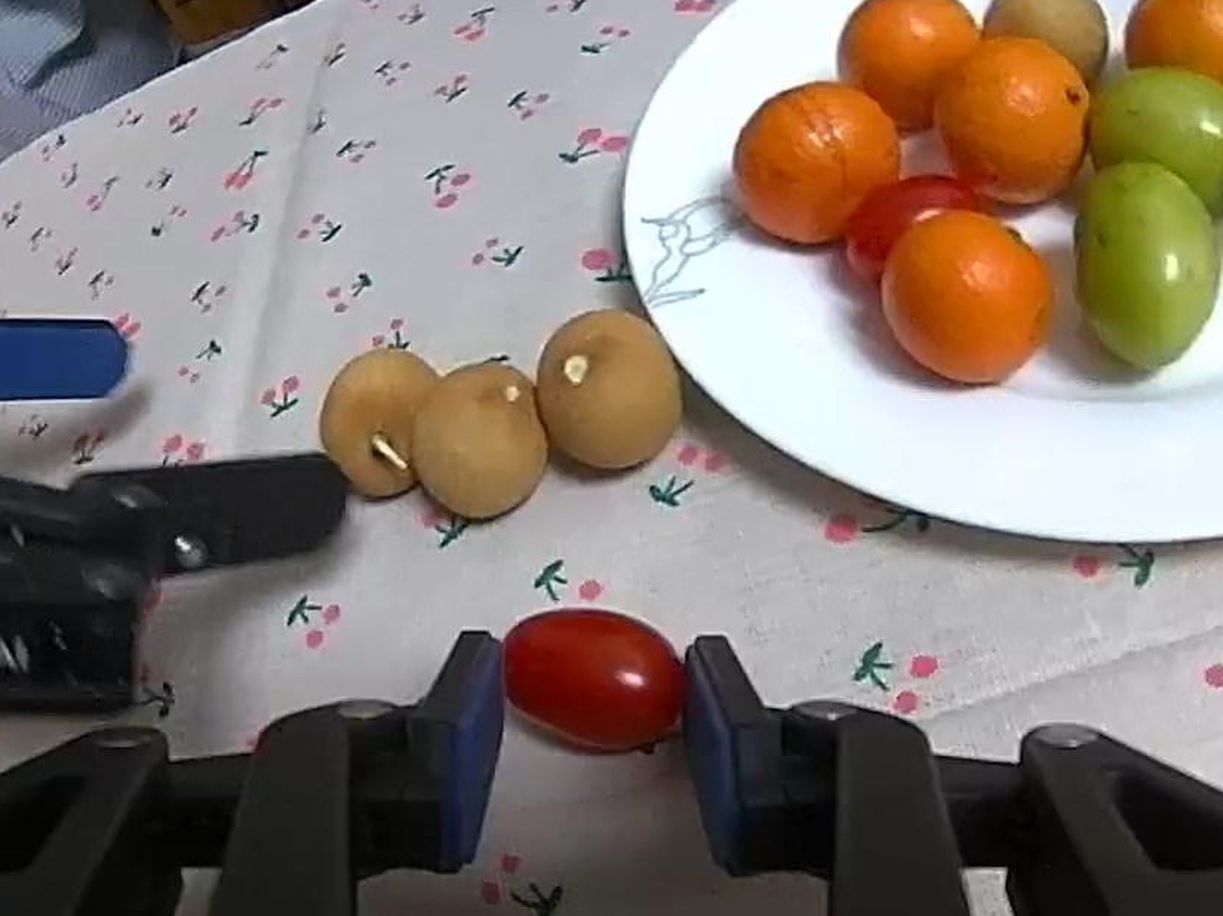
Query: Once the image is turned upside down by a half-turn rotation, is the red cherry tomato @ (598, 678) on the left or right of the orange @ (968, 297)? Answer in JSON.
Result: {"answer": "right"}
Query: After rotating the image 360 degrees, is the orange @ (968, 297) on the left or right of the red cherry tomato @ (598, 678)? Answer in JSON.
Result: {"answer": "right"}
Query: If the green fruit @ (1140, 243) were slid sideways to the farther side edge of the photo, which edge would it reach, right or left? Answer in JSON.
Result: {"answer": "left"}
